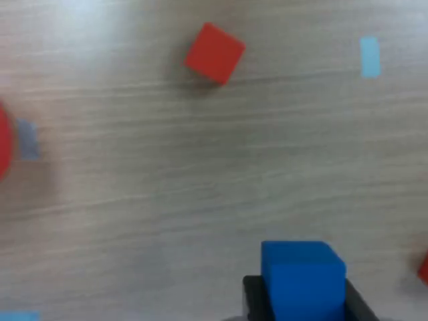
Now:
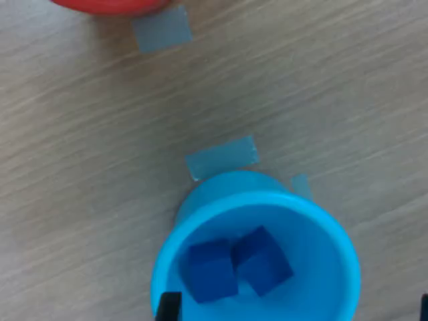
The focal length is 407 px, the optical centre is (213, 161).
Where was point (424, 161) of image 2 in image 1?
out of view
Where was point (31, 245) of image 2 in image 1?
out of view
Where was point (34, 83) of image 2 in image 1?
out of view
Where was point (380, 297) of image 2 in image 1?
out of view
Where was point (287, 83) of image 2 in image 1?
[73, 281]
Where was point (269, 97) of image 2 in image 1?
[56, 288]
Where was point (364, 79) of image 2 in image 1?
[142, 294]
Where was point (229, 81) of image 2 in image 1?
[21, 266]
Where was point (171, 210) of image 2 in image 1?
out of view
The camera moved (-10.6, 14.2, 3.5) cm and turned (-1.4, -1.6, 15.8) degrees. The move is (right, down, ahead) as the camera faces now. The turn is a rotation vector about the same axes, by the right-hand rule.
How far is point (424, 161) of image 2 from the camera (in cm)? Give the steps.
Same point in image 1: out of view, so can't triangulate
Depth ≈ 26.3 cm
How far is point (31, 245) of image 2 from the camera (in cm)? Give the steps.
Same point in image 1: out of view, so can't triangulate
Depth ≈ 26.2 cm
